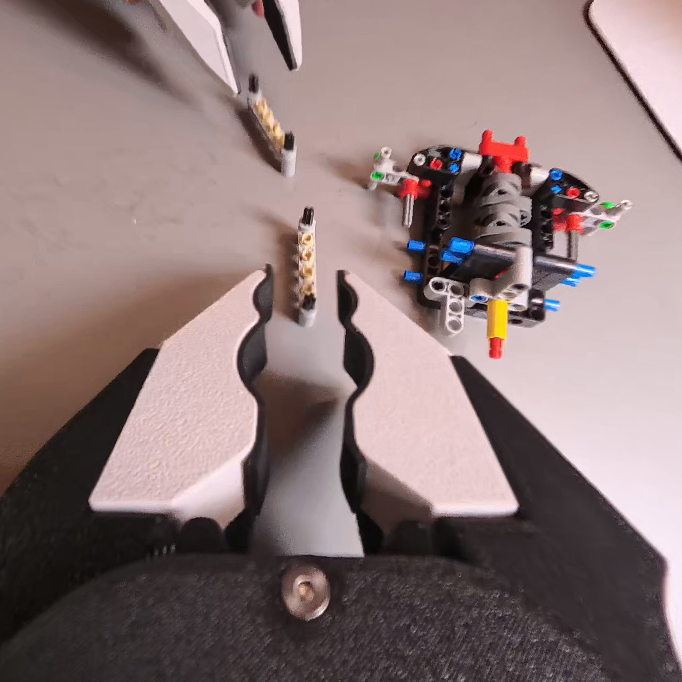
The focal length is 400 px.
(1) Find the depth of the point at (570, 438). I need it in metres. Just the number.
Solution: 0.180
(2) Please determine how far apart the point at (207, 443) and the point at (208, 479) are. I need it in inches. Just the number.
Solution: 0.3
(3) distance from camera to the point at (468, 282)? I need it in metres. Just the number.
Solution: 0.177
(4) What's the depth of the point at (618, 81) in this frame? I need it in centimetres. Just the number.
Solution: 25.7
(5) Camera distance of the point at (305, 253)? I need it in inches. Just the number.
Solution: 6.7
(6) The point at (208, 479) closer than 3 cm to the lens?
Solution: No.
